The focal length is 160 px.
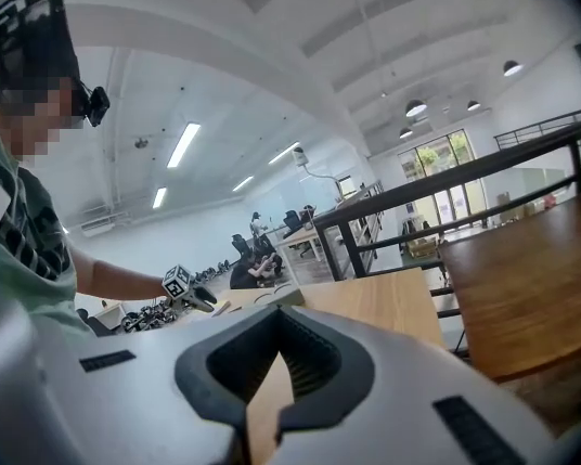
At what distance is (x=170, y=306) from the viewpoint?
45.7 centimetres

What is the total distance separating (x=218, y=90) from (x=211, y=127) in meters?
1.071

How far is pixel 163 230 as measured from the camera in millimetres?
4581

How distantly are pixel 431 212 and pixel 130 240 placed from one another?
1121.8cm

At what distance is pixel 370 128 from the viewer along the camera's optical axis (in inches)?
221.85

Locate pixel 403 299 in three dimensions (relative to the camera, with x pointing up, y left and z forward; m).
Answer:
(-0.197, -0.330, 0.408)

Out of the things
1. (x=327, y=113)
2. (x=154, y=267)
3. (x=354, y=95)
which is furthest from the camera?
(x=154, y=267)

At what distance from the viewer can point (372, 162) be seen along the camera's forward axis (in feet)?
19.912

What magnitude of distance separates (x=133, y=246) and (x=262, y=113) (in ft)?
17.491

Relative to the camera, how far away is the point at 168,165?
2.331 m

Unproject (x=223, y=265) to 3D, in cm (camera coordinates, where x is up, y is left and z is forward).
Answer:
(-126.7, 255.3, 593.0)

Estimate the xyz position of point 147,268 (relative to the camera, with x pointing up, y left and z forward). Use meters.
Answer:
(-1.145, 4.360, 3.966)

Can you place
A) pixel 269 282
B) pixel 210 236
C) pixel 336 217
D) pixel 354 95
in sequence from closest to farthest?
pixel 336 217 < pixel 269 282 < pixel 354 95 < pixel 210 236

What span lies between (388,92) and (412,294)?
19.092 feet

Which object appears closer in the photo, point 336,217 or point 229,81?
point 336,217

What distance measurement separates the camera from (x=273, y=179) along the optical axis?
5.954 m

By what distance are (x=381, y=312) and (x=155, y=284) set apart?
69.7 cm

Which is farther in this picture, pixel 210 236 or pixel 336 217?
pixel 210 236

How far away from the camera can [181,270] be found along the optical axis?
469 mm

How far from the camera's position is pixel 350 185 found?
6.961 m

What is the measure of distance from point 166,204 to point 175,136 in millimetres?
2800

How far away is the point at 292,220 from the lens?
378.3 cm

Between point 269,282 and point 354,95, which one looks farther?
point 354,95
